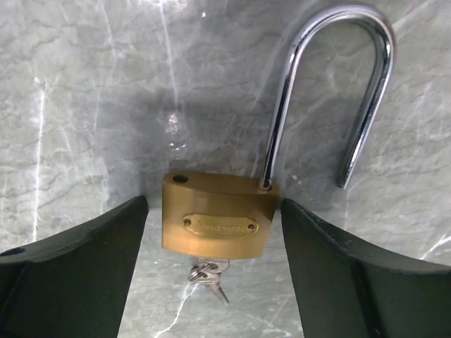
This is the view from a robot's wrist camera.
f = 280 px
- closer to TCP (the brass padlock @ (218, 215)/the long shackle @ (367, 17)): the brass padlock
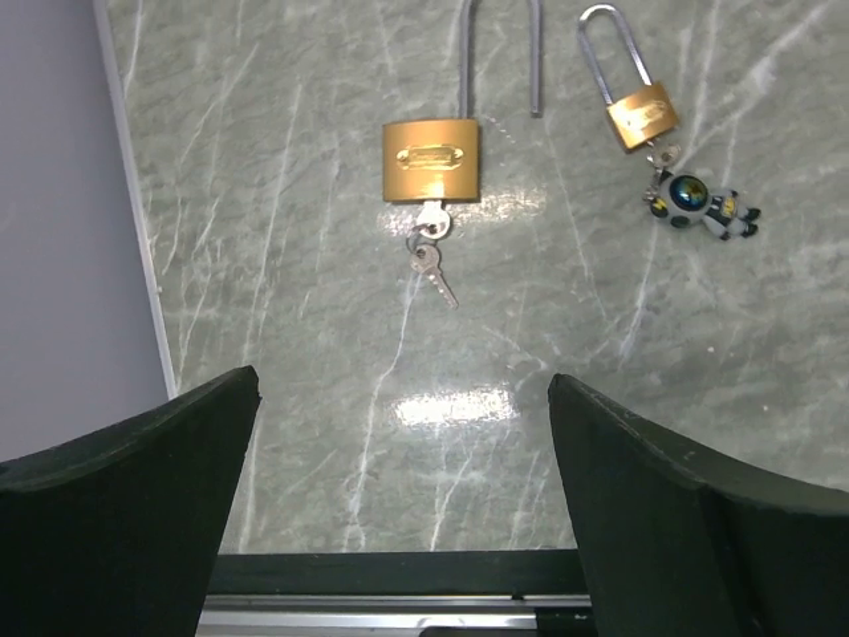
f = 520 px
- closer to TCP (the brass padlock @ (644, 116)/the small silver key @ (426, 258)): the small silver key
